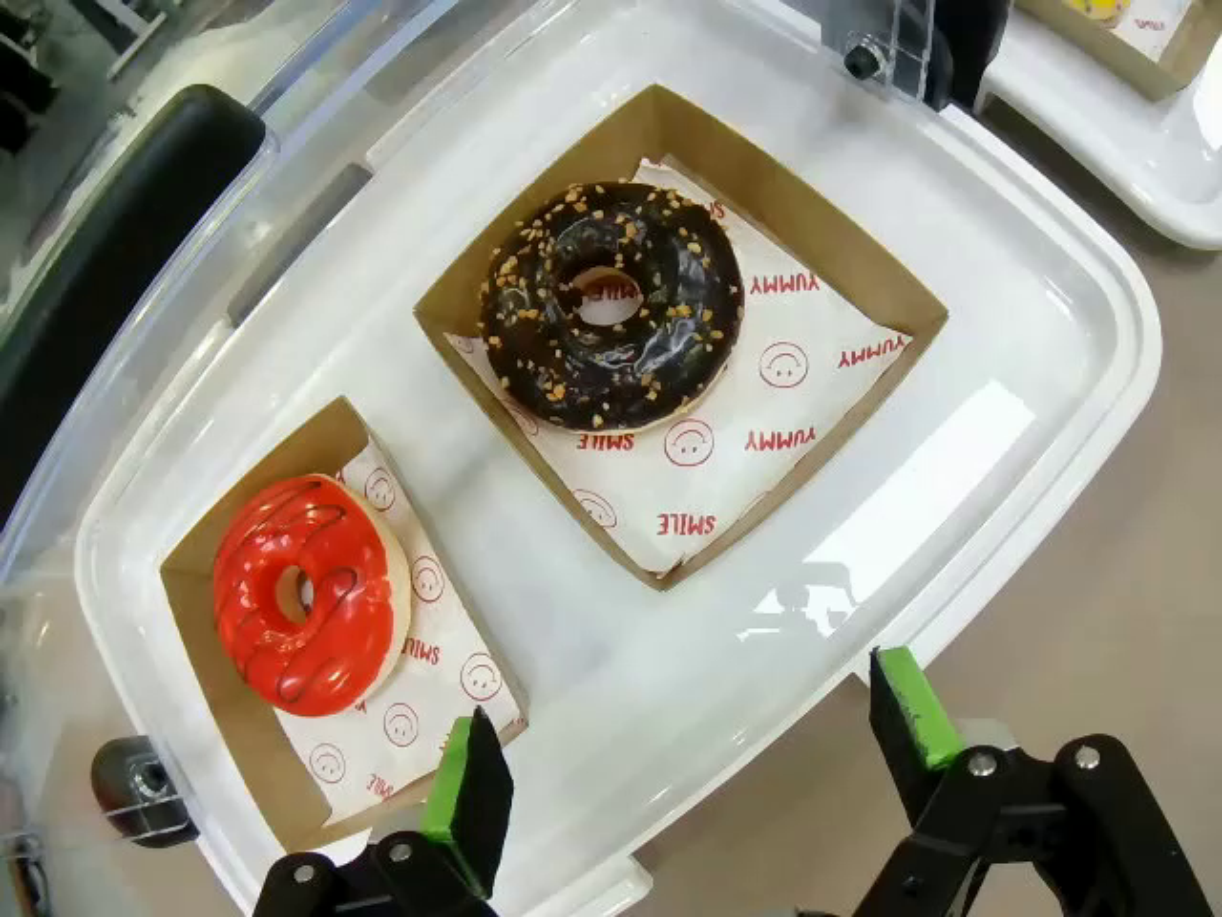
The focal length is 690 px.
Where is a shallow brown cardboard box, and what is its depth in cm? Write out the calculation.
Location: (659, 125)
Edge pixels: (531, 185), (816, 470)
Apparent size = √((816 − 531)² + (470 − 185)²) = 403 px
Actual size ≈ 14.6 cm
Distance from the camera = focal length × actual size / apparent size = 690 × 14.6 / 403 = 25.0 cm
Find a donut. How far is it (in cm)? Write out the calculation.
Location: (579, 373)
Edge pixels: (482, 312), (742, 300)
Apparent size = √((742 − 482)² + (312 − 300)²) = 260 px
Actual size ≈ 9.1 cm
Distance from the camera = focal length × actual size / apparent size = 690 × 9.1 / 260 = 24.1 cm
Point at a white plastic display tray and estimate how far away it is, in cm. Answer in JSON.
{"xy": [659, 692], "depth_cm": 23.7}
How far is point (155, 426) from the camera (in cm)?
30.0
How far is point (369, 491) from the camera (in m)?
0.270
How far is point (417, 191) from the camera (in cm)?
29.2
